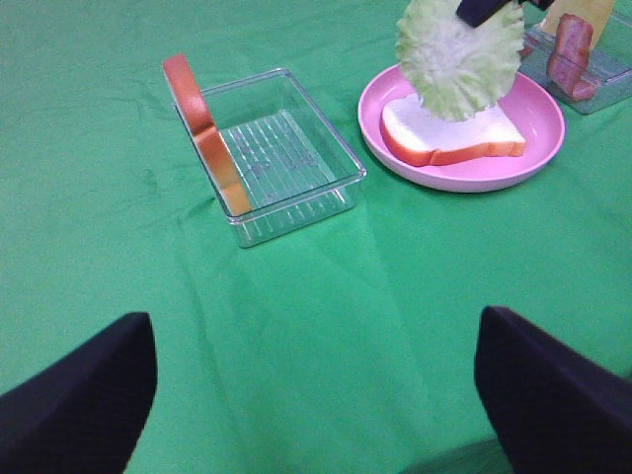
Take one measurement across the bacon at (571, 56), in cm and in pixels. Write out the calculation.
Physical span ≈ 4.6 cm
Endpoints: (549, 58), (588, 56)
Apparent span = √((588 − 549)² + (58 − 56)²) = 39 px
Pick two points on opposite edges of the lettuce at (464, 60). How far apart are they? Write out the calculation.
Physical span ≈ 10.2 cm
Endpoints: (398, 59), (518, 61)
Apparent span = √((518 − 398)² + (61 − 59)²) = 120 px
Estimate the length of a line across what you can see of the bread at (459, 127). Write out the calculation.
Physical span ≈ 13.6 cm
Endpoints: (381, 131), (513, 125)
Apparent span = √((513 − 381)² + (131 − 125)²) = 132 px
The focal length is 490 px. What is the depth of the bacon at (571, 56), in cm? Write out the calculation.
Depth = focal length × physical span ÷ apparent span = 490 × 4.6 ÷ 39 = 57.8 cm
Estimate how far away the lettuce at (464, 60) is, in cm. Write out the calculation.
Depth = focal length × physical span ÷ apparent span = 490 × 10.2 ÷ 120 = 41.6 cm
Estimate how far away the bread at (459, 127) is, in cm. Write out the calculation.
Depth = focal length × physical span ÷ apparent span = 490 × 13.6 ÷ 132 = 50.5 cm
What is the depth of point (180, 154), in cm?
53.2
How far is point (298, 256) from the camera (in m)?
0.44
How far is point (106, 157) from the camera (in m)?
0.53
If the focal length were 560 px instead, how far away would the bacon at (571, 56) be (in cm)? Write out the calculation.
Depth = focal length × physical span ÷ apparent span = 560 × 4.6 ÷ 39 = 66.1 cm
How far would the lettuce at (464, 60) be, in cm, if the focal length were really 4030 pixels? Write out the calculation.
Depth = focal length × physical span ÷ apparent span = 4030 × 10.2 ÷ 120 = 342.6 cm
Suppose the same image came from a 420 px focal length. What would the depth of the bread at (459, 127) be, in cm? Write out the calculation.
Depth = focal length × physical span ÷ apparent span = 420 × 13.6 ÷ 132 = 43.3 cm
